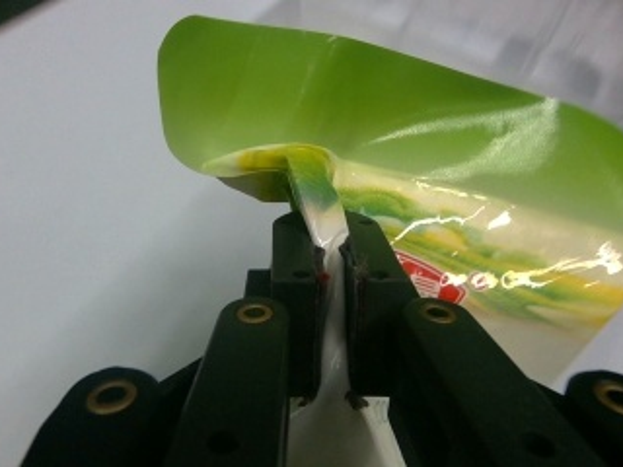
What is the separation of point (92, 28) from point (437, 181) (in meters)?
0.35

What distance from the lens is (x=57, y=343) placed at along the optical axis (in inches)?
7.85

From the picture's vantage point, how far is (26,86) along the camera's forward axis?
11.51 inches

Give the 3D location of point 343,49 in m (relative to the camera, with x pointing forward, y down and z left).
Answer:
(0.093, -0.040, -0.007)

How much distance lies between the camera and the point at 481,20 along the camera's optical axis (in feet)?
1.17

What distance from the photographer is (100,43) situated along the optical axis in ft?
1.06

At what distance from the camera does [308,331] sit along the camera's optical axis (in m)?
0.06

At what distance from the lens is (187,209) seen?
0.25 meters

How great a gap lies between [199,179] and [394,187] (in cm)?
18.1

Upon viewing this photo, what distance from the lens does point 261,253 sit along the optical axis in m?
0.24

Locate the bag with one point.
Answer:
(413, 166)

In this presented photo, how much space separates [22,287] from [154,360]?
85mm

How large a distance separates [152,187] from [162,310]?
82 mm

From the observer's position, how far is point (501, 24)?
355 mm

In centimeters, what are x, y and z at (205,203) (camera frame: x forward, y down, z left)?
(25.0, -1.8, 6.4)

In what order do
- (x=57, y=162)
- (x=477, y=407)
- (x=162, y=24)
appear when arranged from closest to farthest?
(x=477, y=407) → (x=57, y=162) → (x=162, y=24)

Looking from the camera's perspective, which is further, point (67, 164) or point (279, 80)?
point (67, 164)

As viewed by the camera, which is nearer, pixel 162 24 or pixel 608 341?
pixel 608 341
